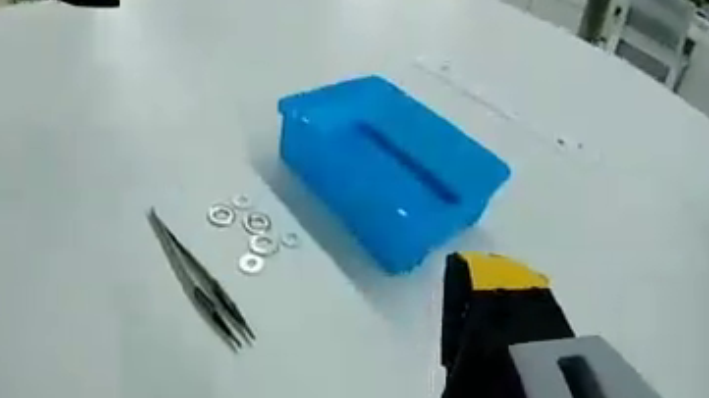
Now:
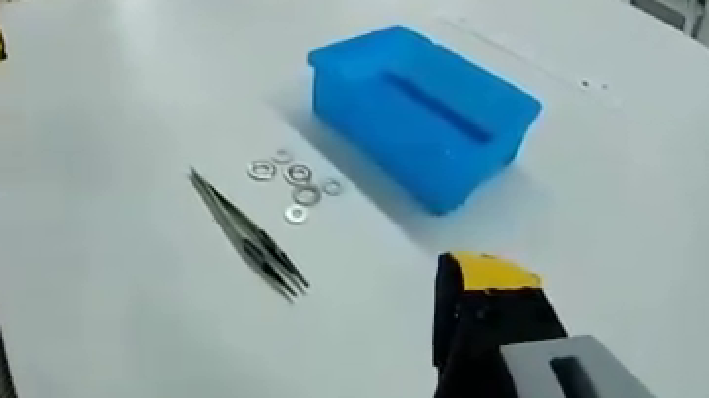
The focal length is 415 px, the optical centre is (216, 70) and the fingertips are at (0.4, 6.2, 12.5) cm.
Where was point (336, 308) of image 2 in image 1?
[287, 360]
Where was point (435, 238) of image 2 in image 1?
[390, 295]
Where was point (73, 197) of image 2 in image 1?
[34, 225]
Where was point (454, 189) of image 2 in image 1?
[412, 249]
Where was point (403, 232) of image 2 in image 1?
[357, 289]
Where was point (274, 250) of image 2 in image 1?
[225, 300]
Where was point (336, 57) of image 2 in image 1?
[307, 106]
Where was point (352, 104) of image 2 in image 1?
[319, 156]
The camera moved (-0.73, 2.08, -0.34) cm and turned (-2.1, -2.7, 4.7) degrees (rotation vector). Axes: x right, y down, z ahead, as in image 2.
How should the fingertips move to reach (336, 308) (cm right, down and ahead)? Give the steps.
Same point in image 1: (287, 360)
Lens distortion: too large to triangulate
Estimated depth: about 19.0 cm
Right of the camera: about 6.5 cm
Down from the camera: about 12.9 cm
From the fingertips = (right, down, depth) - fingertips = (6.5, 12.9, 19.0) - (0.4, 6.2, 12.5) = (6.1, 6.7, 6.5) cm
Between the fingers? no
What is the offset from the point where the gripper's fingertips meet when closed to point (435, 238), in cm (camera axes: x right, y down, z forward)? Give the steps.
Same point in image 1: (390, 295)
Lens distortion: too large to triangulate
Estimated depth: about 22.1 cm
Right of the camera: about 13.8 cm
Down from the camera: about 10.7 cm
From the fingertips = (right, down, depth) - fingertips = (13.8, 10.7, 22.1) - (0.4, 6.2, 12.5) = (13.4, 4.5, 9.6) cm
Between the fingers? no
